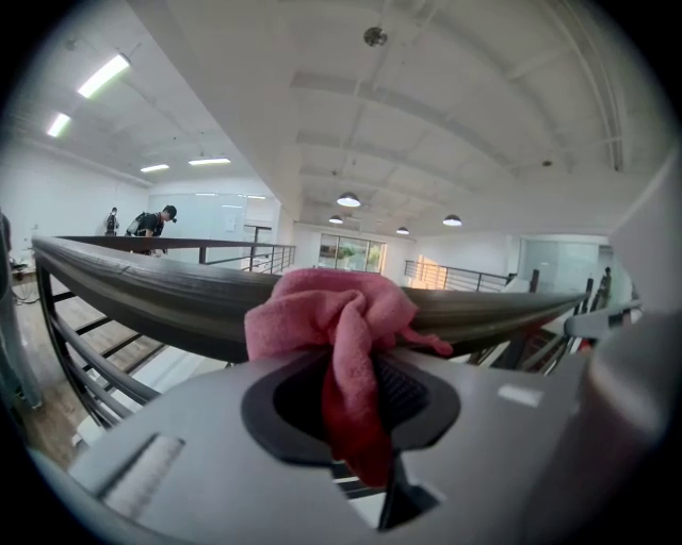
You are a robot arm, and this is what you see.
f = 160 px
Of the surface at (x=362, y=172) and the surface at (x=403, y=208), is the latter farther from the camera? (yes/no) Yes
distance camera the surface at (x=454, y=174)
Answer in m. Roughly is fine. 3.6 meters
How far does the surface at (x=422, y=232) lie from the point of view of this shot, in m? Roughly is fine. 6.7 meters
